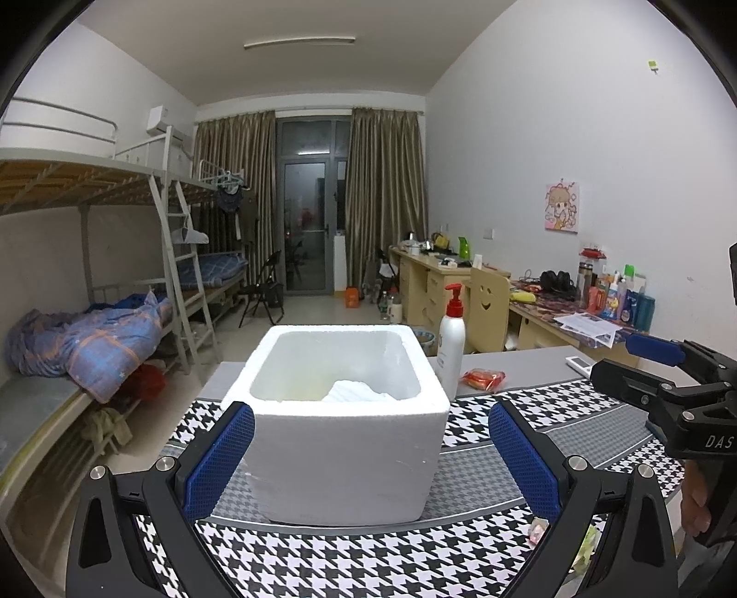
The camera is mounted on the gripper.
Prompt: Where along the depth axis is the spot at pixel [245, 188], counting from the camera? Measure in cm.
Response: 318.6

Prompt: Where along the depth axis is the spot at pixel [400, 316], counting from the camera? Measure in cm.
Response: 299.3

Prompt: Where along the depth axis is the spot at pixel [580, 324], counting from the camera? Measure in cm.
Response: 85.0

